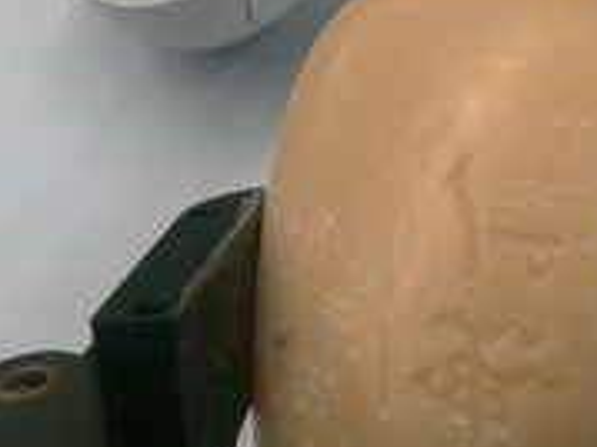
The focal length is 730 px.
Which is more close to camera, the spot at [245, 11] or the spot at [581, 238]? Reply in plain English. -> Looks like the spot at [581, 238].
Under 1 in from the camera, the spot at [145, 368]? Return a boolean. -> false
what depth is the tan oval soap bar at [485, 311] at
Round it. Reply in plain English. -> The depth is 3 in.
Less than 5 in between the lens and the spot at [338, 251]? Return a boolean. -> true
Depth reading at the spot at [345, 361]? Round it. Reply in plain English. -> I'd estimate 3 in.
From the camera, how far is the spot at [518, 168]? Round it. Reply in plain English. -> 3 in or so.
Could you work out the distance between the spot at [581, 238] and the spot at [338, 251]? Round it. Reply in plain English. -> That's roughly 1 in.
